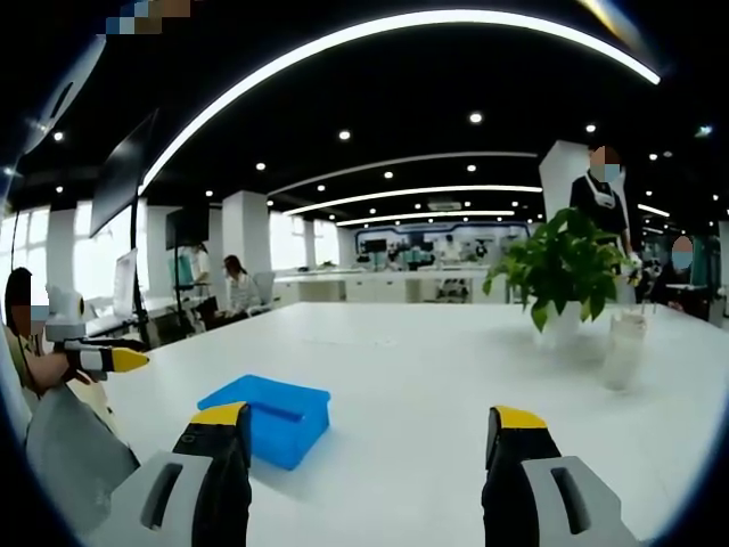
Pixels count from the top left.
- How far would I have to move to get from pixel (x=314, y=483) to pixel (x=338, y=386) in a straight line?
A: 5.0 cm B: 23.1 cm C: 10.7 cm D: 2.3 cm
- B
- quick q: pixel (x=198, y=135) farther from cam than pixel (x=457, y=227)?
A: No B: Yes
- A
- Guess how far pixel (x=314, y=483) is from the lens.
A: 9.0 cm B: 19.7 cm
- B
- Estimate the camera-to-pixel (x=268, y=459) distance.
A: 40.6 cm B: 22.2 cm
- B
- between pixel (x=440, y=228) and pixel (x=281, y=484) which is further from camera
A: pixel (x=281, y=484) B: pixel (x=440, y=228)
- B
